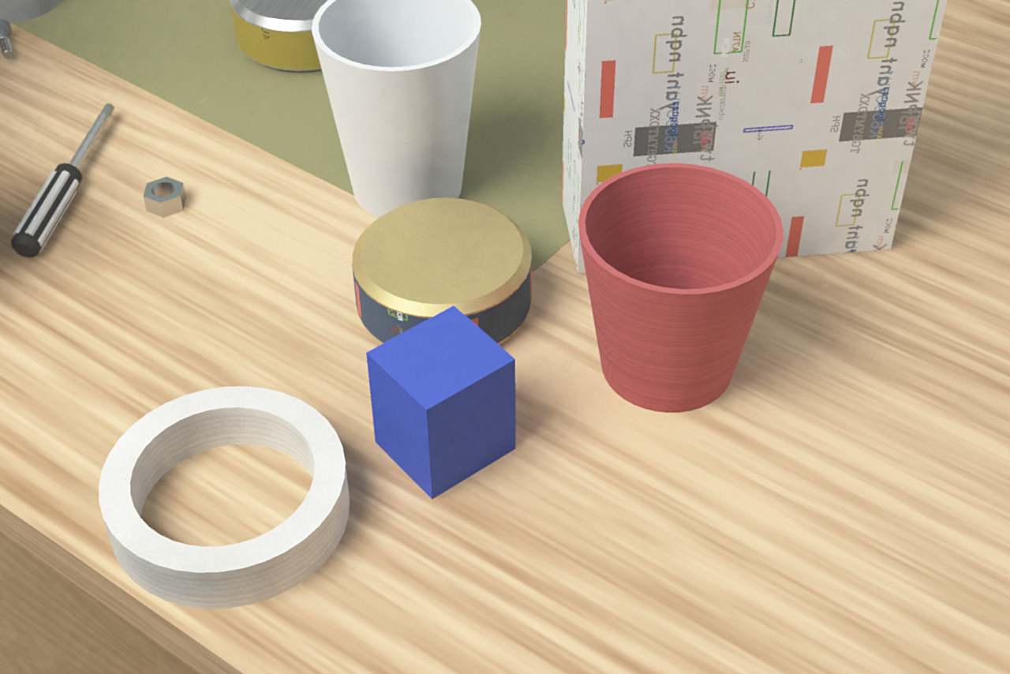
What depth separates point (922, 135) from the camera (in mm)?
823

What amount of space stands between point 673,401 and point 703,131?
0.127 metres

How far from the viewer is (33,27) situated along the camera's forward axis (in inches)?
35.77

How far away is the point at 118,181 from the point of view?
2.621ft

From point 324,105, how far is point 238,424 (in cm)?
25.8

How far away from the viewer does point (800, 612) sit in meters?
0.595

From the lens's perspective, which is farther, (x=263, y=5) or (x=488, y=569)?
(x=263, y=5)

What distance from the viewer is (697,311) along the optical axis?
0.615 meters

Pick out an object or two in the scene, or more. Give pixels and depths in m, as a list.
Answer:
- cup (675, 250): 0.691 m

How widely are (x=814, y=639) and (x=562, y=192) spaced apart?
28.9 centimetres

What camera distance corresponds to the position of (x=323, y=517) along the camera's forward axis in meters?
0.601

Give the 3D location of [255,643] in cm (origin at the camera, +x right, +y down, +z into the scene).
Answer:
(-9.8, 12.1, 58.7)

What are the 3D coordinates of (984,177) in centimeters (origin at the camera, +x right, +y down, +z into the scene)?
(25.6, -8.5, 79.6)

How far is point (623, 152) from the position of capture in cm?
69.2

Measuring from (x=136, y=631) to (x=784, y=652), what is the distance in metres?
1.141

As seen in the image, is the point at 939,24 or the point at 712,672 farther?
the point at 939,24

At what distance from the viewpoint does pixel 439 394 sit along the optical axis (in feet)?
1.989

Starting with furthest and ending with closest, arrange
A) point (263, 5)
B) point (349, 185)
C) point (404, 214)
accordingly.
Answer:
point (263, 5)
point (349, 185)
point (404, 214)
